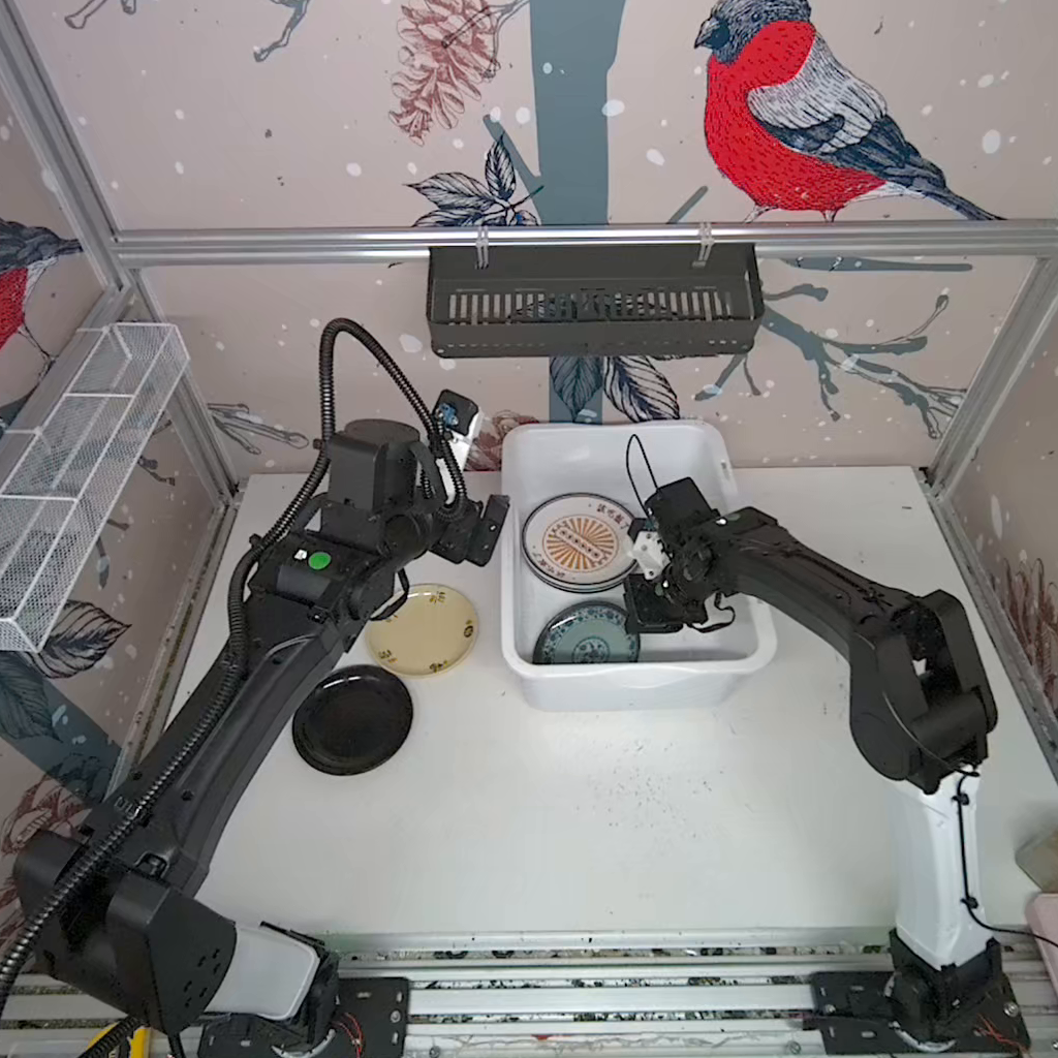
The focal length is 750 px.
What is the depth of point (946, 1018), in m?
0.648
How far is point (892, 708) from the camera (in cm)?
55.7
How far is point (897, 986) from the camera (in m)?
0.676
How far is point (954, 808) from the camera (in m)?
0.594
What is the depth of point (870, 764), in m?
0.600
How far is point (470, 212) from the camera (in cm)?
94.7
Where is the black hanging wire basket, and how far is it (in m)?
(527, 301), 1.080 m
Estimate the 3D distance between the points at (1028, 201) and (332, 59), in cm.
84.0
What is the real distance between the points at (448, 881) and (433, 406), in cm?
54.6
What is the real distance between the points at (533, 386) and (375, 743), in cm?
56.8
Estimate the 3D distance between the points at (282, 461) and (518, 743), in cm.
63.6
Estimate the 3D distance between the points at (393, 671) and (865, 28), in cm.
92.4
